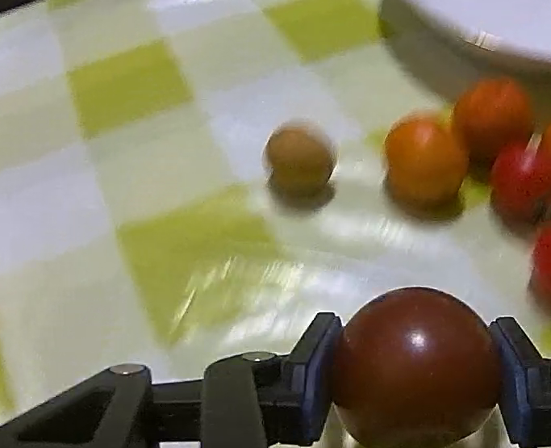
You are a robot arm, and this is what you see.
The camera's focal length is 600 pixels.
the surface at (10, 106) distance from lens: 281 millimeters
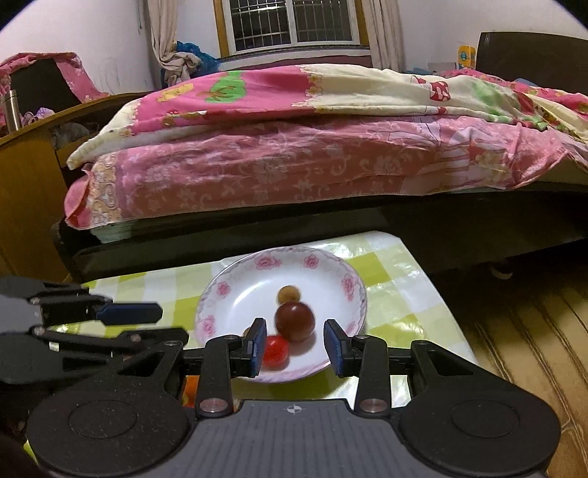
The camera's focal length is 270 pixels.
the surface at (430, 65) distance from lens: 2067 millimeters
